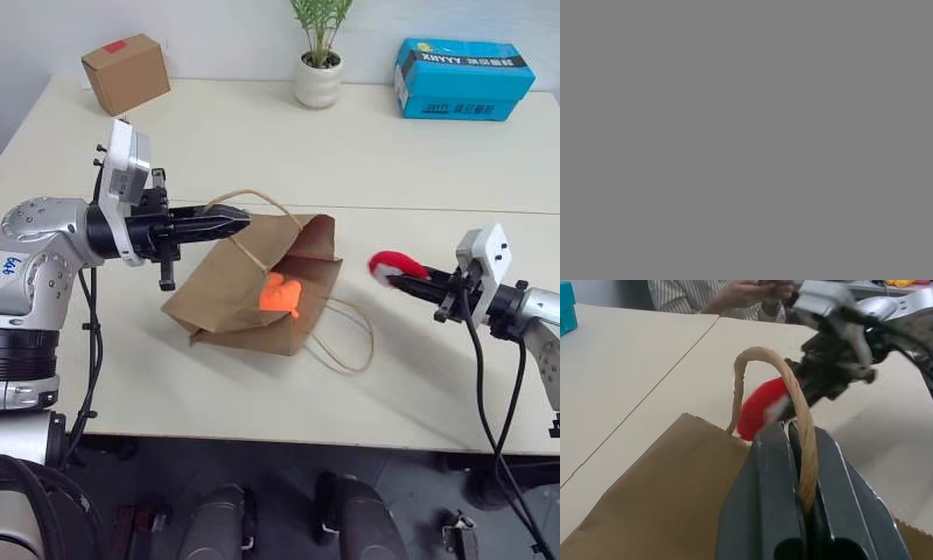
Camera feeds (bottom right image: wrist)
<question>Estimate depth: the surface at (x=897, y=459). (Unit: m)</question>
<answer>0.399</answer>
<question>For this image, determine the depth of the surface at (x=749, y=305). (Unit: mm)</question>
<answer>928</answer>
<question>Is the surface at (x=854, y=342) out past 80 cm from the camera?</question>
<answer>no</answer>
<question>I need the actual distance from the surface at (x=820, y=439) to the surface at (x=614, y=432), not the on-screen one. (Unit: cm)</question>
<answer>39.7</answer>
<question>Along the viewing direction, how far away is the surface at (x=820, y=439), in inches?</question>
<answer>3.1</answer>
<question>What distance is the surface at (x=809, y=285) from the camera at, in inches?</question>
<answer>12.2</answer>
